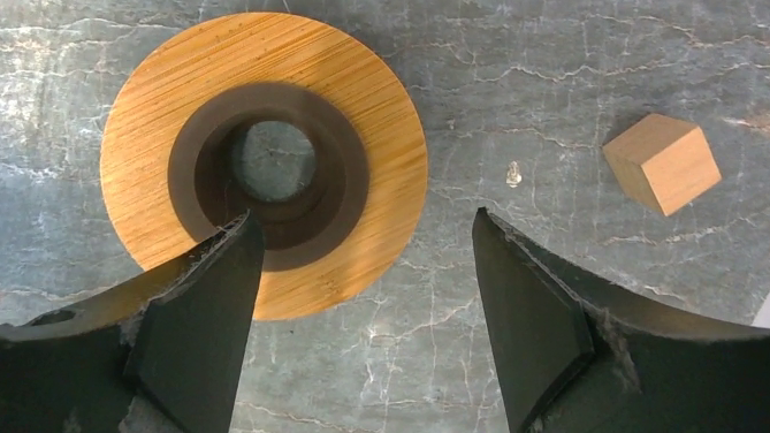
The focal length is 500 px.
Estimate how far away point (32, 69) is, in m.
0.156
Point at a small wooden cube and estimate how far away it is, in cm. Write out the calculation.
Location: (657, 157)
Opposite edges: (622, 189), (704, 135)
Span in the image = sqrt((704 - 622)^2 + (189 - 135)^2) = 98 px
Physical span: about 3.4 cm
Distance = focal length * physical span / span in the image = 500 * 3.4 / 98 = 17.3 cm
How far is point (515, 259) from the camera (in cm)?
10.7
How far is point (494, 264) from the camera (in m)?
0.126
